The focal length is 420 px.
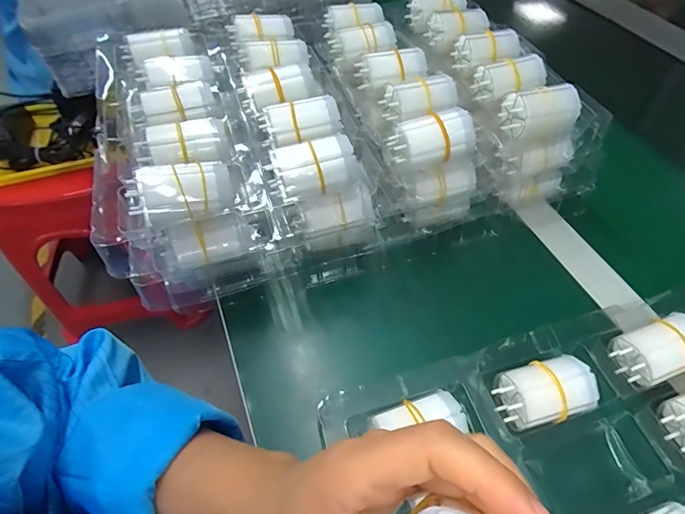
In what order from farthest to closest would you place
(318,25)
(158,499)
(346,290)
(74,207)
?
(74,207), (318,25), (346,290), (158,499)

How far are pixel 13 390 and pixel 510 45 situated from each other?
45.1 centimetres

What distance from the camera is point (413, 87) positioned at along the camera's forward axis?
335 mm

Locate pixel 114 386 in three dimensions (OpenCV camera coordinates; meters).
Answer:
(-0.144, 0.083, 0.279)

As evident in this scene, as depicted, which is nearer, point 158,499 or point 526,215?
point 158,499

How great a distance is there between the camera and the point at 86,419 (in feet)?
0.833

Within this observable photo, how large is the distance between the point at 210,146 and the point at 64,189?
0.581 meters

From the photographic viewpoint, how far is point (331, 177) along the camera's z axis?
0.296 meters

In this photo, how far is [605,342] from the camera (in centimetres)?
30.1

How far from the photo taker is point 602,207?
1.244m

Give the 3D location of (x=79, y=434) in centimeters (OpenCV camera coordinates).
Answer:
(-14.9, 10.1, 25.1)

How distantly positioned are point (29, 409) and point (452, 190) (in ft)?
0.997

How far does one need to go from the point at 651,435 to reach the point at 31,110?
99.6 centimetres

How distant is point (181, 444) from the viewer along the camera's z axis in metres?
0.245

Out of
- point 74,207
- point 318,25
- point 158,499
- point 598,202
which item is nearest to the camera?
point 158,499

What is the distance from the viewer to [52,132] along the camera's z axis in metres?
0.757

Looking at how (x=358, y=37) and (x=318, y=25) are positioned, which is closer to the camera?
(x=358, y=37)

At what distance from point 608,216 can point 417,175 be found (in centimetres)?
120.2

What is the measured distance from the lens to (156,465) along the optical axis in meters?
0.236

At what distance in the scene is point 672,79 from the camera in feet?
3.674

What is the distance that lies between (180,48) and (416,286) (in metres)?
0.300

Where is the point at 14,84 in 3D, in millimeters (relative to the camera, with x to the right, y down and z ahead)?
(-687, -364, 936)
